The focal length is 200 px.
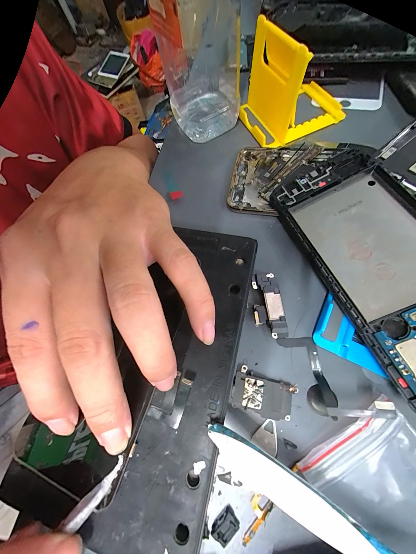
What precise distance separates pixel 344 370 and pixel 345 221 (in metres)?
0.10

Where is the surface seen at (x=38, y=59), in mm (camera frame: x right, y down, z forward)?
(-147, -188, 172)

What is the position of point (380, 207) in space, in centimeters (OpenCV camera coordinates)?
(11.3, -4.5, 13.1)

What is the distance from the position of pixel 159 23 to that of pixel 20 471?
0.30 meters

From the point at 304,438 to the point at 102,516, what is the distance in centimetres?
10.9

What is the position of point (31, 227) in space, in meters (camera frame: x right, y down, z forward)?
(-0.083, -0.023, 0.094)

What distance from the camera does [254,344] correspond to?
0.429 feet

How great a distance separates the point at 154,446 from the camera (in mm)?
105

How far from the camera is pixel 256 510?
102 mm

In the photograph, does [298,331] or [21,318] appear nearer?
[21,318]

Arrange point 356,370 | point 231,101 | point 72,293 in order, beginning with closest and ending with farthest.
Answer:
point 72,293, point 356,370, point 231,101

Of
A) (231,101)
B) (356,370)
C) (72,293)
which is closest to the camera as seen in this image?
(72,293)

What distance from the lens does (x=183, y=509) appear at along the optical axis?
0.09 metres

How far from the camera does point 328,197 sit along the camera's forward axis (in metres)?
0.14

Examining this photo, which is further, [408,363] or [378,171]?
[378,171]

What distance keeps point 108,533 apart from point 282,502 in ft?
0.27

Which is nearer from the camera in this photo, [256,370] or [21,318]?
[21,318]

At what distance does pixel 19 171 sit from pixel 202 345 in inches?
9.29

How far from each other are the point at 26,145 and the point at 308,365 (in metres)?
0.29

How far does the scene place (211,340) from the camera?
0.11 m

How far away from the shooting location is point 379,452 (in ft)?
0.33

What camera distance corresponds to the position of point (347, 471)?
100 millimetres

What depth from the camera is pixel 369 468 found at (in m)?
0.10
